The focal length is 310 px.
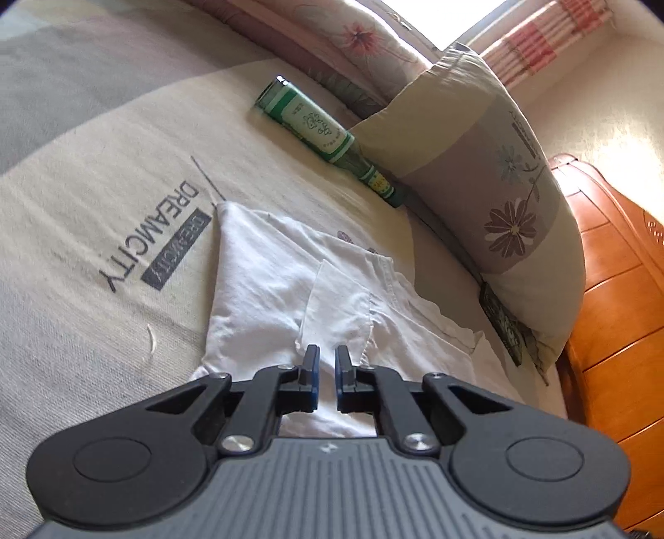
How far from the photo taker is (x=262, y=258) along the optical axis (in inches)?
7.97

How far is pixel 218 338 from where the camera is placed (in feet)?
0.48

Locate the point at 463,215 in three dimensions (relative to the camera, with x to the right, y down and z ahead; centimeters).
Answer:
(21.2, -10.1, 44.6)

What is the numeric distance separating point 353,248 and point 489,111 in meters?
0.36

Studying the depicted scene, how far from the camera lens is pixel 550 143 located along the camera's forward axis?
57.66 inches

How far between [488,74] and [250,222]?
53.3cm

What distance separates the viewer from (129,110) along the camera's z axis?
19.2 cm

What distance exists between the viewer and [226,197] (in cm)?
22.3

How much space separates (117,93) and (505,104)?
0.56 meters

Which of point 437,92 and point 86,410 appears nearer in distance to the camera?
point 86,410

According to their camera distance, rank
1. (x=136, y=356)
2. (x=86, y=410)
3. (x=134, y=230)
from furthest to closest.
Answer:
(x=134, y=230) → (x=136, y=356) → (x=86, y=410)

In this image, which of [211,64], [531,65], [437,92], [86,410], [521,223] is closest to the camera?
[86,410]

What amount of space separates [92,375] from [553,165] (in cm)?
186.8

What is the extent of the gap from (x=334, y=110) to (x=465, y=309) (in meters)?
0.42

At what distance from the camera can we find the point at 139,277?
0.15 m

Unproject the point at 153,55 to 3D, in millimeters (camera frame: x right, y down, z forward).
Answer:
(-211, -270, 252)

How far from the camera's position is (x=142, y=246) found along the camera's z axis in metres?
0.15

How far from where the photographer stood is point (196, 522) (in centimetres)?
3.6

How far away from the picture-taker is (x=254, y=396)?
0.08 m

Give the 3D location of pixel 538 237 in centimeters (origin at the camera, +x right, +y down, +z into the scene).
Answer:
(37.1, -7.5, 45.4)

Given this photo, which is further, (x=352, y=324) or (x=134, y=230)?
(x=352, y=324)

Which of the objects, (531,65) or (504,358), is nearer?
(504,358)

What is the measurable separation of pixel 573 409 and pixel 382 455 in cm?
95.5
